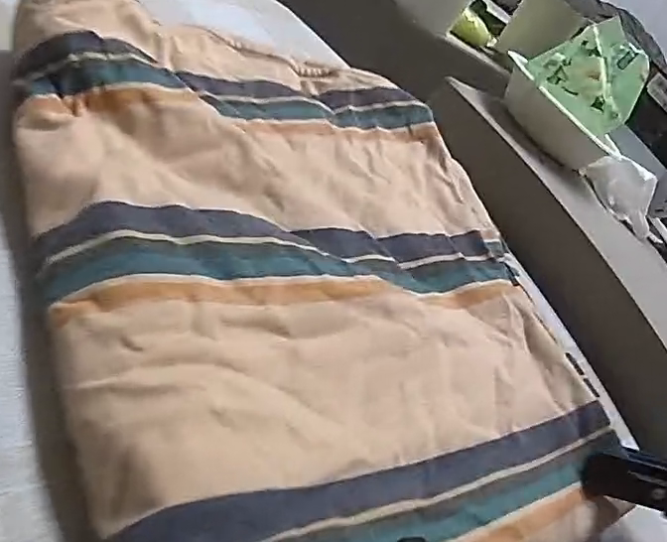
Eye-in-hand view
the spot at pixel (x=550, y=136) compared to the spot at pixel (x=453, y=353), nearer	The spot at pixel (x=453, y=353)
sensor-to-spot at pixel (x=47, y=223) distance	0.194 meters
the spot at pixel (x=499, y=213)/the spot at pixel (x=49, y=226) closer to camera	The spot at pixel (x=49, y=226)
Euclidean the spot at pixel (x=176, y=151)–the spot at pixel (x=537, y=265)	0.305 meters
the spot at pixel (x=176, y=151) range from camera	0.245 meters
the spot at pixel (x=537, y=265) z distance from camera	0.450 meters
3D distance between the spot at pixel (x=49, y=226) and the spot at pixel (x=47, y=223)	0.002 meters
